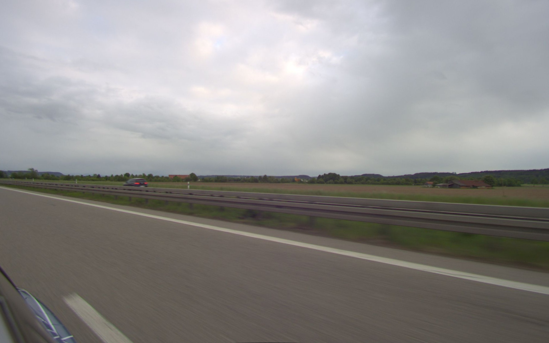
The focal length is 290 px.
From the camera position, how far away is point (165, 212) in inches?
462

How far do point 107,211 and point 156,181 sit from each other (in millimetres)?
21977

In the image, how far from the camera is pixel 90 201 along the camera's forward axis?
17831mm

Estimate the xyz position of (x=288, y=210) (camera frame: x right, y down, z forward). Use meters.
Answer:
(0.52, 1.09, 8.03)

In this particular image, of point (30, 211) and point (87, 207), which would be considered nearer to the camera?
point (30, 211)

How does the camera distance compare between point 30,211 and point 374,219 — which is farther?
point 30,211

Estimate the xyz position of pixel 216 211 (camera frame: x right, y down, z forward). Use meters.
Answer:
(-2.14, 1.58, 11.45)

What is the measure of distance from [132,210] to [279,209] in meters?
7.79

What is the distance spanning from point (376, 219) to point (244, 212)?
6020mm

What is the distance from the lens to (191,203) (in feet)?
36.8

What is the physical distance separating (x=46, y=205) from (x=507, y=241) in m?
19.2

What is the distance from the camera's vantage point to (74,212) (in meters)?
11.9

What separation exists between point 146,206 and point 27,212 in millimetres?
4628

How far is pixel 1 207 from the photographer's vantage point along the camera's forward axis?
14.1 m

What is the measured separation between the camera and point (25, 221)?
9.64 metres

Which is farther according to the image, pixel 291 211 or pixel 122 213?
pixel 122 213

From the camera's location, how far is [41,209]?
13198mm

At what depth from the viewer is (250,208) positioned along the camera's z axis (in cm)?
903

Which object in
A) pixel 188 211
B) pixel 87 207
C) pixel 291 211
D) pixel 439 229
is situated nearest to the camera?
pixel 439 229

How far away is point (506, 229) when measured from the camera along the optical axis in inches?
194

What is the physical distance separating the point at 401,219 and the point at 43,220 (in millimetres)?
11197

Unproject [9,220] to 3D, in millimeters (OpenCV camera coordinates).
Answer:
(-9073, 1684, 9920)

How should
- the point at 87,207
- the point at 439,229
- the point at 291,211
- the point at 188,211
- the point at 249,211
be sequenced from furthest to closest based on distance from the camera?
the point at 87,207, the point at 188,211, the point at 249,211, the point at 291,211, the point at 439,229
